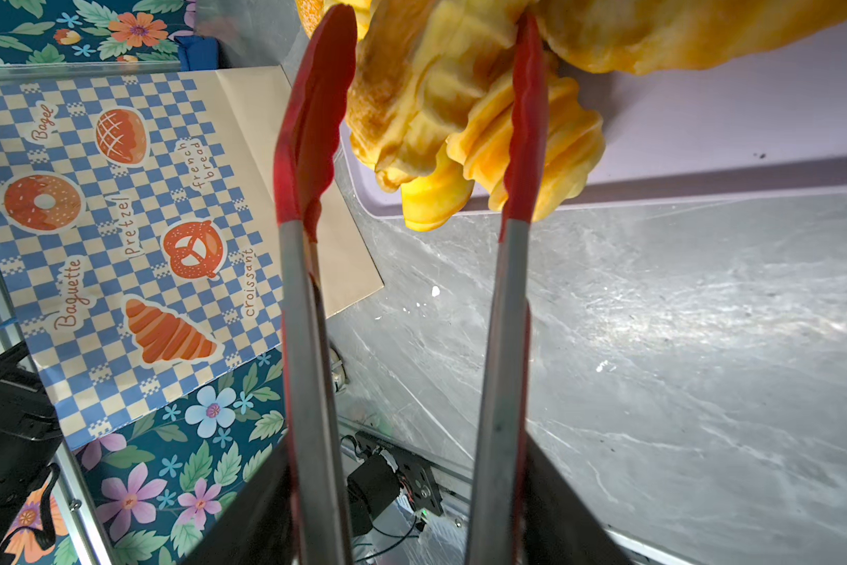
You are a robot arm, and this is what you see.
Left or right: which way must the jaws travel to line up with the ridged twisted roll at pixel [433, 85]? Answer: Right.
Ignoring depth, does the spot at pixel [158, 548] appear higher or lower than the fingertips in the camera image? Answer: The spot at pixel [158, 548] is lower in the camera image.
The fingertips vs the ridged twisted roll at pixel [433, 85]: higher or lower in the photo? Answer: The fingertips are lower in the photo.
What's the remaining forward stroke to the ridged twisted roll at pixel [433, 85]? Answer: About 7.6 cm, forward only.
